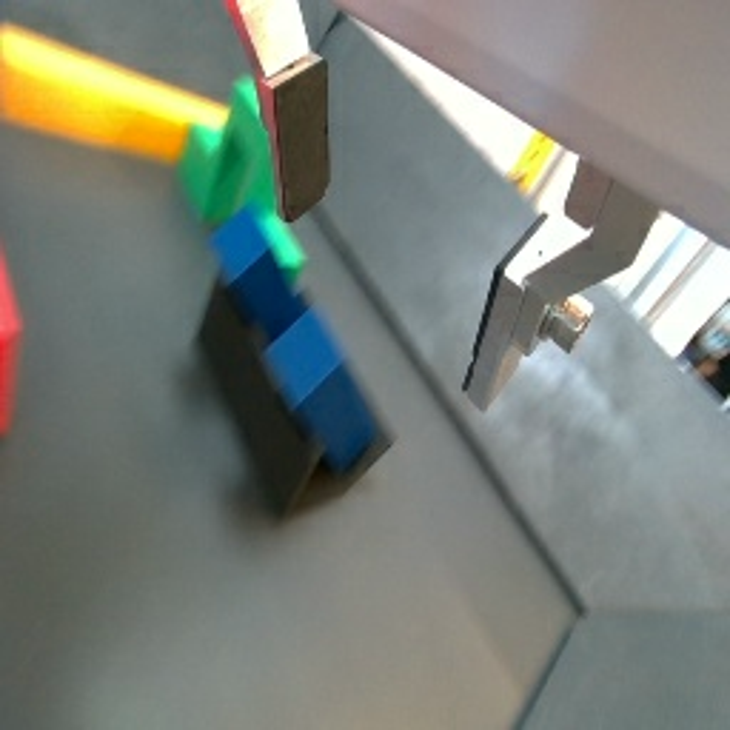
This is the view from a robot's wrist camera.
In this image, which is closer: the spot at pixel [460, 41] or the spot at pixel [320, 531]? Answer in a sentence. From the camera's viewpoint, the closer of the spot at pixel [460, 41] and the spot at pixel [320, 531] is the spot at pixel [460, 41].
quick q: the spot at pixel [605, 557] under 60 cm from the cam? yes
What's the range from the camera to the spot at pixel [21, 121]? A rough figure will do. Answer in a sentence. The spot at pixel [21, 121] sits 34 cm from the camera.
